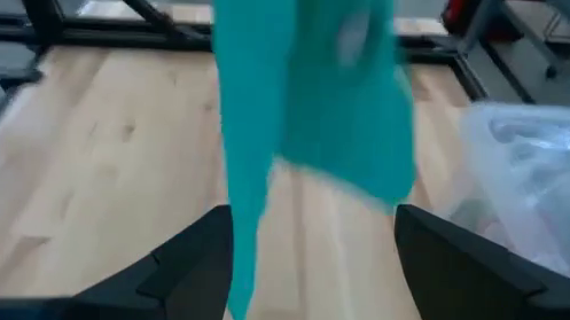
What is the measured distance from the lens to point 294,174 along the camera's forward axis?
0.495 m

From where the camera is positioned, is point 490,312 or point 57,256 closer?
point 490,312

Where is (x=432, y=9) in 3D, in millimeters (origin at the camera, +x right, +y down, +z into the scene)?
(1095, -1111, 2734)

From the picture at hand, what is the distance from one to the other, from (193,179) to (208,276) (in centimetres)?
41.3

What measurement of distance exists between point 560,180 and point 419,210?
290 mm

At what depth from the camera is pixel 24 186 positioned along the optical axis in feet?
1.465

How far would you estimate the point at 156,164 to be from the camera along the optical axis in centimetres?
48.9

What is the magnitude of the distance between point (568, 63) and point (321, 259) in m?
1.602

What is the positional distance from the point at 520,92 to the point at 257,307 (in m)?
2.327

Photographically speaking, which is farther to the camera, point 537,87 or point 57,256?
point 537,87

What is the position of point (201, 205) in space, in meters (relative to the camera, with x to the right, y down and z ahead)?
(-0.102, 0.056, 0.449)

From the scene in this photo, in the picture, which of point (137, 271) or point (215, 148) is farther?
point (215, 148)

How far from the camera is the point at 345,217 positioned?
453 millimetres

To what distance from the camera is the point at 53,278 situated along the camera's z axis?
0.371 m

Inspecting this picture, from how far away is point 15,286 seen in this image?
362mm

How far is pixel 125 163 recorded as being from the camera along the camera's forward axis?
486mm

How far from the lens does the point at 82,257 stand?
38.9 centimetres

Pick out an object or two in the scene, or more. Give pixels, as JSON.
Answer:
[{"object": "bandage", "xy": [306, 85]}]
